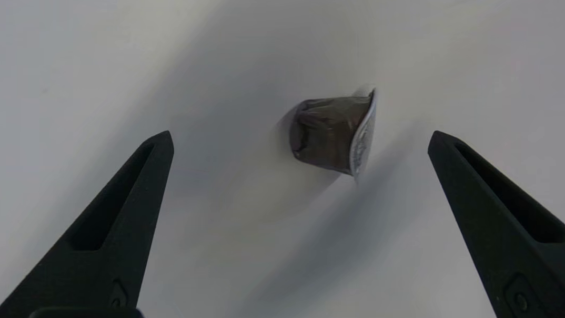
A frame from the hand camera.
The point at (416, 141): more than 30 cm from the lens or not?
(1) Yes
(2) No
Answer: (2)
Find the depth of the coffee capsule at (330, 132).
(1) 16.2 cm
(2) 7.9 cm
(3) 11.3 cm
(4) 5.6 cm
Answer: (3)
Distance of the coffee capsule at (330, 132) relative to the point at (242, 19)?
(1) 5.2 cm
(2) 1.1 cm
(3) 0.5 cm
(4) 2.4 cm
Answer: (1)
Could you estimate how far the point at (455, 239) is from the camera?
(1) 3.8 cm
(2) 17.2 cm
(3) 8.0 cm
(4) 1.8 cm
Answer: (2)
